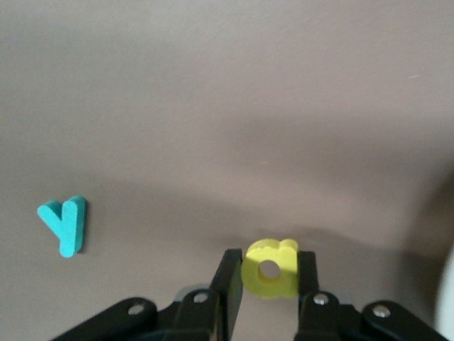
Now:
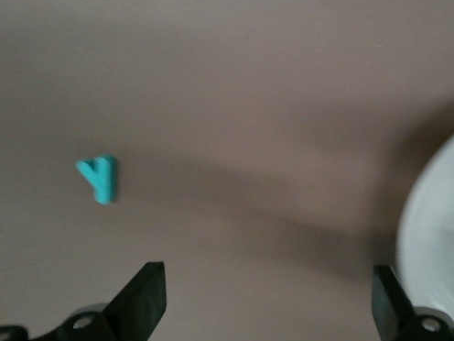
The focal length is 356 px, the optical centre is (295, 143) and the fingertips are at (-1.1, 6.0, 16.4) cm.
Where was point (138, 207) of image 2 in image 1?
[112, 260]
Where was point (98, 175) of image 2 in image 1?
[64, 222]
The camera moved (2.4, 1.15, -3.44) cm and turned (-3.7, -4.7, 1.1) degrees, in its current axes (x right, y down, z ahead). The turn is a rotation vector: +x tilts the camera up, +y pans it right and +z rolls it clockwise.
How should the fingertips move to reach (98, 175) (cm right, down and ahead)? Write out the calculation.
Match in image 1: (64, 222)
Lens distortion: small
Corrected for the turn = (64, 222) rotated by (3.7, 4.7, -1.1) degrees = (107, 199)
Parallax in y = 199 - 175 = 24 px
Pixels from centre = 199 - 143 = 56 px
Depth = (focal length * move down - pixels from centre * move ahead) / parallax = (356 * 1.15 - 56 * (-3.44)) / 24 = (409.4 - (-192.64)) / 24 = 602.04 / 24 = 25.1 cm
Right of the camera = (x - centre x) * depth / focal length = (98 - 295) * 25.1 / 356 = -13.9 cm
Down from the camera = (y - centre y) * depth / focal length = (175 - 143) * 25.1 / 356 = 2.3 cm
From the fingertips = (right, down, depth) - fingertips = (-13.9, 2.3, 25.1) - (-1.1, 6.0, 16.4) = (-12.8, -3.7, 8.7) cm
If I closed now, would that point be between the fingertips? no
